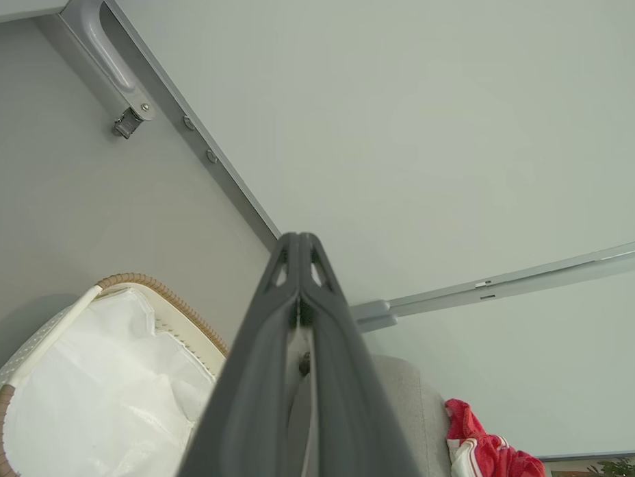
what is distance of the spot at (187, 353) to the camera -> roughly 483 mm
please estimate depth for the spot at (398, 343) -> roughly 1068 mm
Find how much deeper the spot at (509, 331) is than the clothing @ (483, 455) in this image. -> roughly 377 mm
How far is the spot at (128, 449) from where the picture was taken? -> roughly 406 mm
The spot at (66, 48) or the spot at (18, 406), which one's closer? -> the spot at (18, 406)
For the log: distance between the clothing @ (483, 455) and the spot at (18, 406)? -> roughly 672 mm
